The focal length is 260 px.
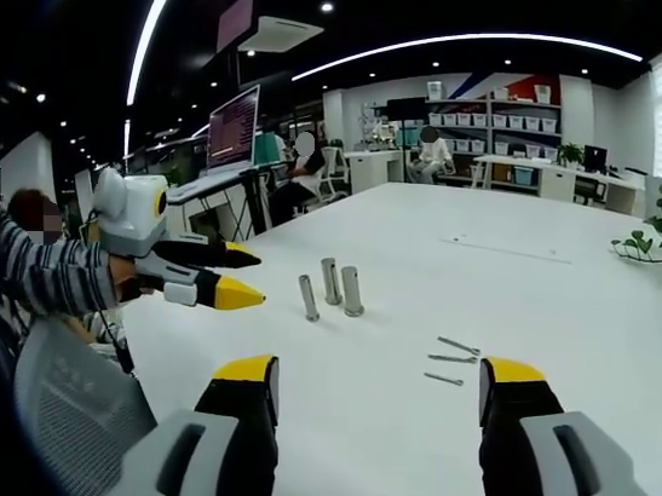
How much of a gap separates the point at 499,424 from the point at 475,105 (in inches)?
220.59

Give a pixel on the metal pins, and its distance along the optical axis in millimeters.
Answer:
[332, 281], 350 millimeters

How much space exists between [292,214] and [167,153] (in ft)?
15.507

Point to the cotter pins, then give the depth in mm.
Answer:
(452, 358), 231 mm

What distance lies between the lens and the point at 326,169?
109.39 inches

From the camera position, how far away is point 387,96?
5182 mm

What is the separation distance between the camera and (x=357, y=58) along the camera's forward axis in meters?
4.364

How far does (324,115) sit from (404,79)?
7.218 ft

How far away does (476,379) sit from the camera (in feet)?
0.650

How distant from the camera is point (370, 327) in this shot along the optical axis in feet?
0.997

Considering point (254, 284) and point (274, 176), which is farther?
point (274, 176)

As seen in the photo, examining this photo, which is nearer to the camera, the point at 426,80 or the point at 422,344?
the point at 422,344

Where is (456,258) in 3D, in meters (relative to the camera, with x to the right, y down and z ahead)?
(0.232, 0.019, 0.434)

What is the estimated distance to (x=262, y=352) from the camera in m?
0.285

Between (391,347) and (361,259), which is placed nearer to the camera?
(391,347)

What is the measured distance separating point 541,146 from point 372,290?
515.9 centimetres

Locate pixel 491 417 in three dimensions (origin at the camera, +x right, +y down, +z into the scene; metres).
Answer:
(0.070, 0.079, 0.080)

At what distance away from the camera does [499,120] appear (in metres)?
3.679

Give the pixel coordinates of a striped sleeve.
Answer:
(49, 272)

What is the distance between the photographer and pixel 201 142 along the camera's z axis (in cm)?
517.9
